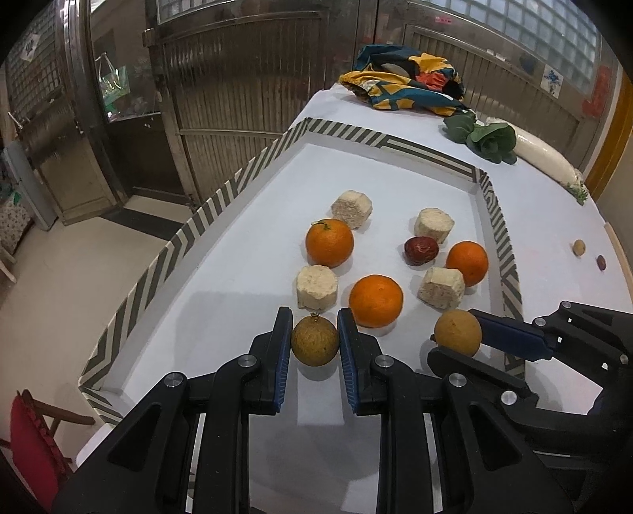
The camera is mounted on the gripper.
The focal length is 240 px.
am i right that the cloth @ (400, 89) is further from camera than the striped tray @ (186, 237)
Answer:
Yep.
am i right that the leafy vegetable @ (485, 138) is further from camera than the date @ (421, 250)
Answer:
Yep.
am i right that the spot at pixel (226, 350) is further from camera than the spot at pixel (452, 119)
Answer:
Nope.
